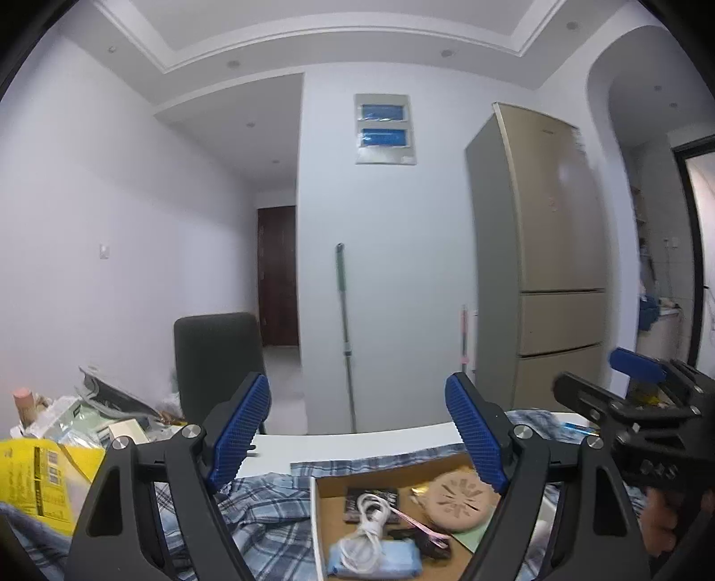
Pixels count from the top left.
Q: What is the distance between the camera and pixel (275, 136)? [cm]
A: Its depth is about 228.8 cm.
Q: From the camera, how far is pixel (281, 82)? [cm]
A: Around 141.5 cm.
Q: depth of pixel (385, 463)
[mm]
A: Close to 366 mm.
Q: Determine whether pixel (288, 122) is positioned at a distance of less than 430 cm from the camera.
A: yes
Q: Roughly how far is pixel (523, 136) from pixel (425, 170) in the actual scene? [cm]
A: Roughly 61.1 cm in a straight line.
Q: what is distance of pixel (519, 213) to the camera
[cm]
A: The camera is 88.0 cm from pixel (519, 213).
